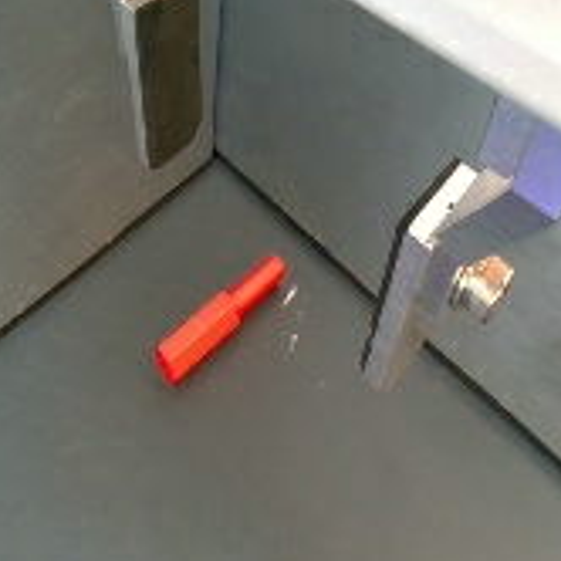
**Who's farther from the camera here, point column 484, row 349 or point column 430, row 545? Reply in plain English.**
Of point column 484, row 349 and point column 430, row 545, the camera is farther from point column 484, row 349.

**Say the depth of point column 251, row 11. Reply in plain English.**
Point column 251, row 11 has a depth from the camera of 0.438 m.

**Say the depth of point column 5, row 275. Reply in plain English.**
The estimated depth of point column 5, row 275 from the camera is 0.339 m.

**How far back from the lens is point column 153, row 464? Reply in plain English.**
From where the picture was taken, point column 153, row 464 is about 0.305 m away.

